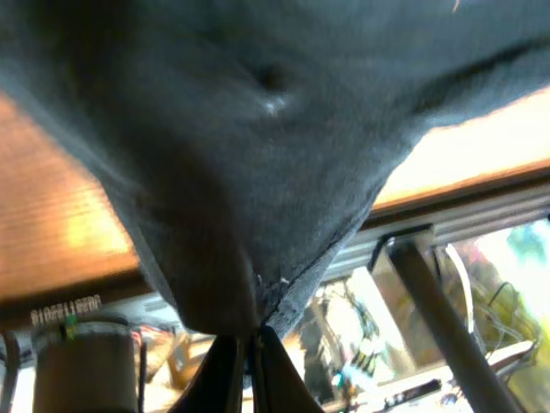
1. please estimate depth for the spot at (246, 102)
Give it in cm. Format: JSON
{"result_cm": 16.2}
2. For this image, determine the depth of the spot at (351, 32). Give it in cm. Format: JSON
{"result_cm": 16.3}
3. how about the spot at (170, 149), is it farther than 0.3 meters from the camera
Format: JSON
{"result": false}
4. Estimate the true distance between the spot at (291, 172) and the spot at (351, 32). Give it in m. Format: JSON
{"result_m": 0.068}
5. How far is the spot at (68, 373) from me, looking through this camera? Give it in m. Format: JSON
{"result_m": 0.213}
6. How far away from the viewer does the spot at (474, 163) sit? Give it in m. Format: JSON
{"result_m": 0.282}
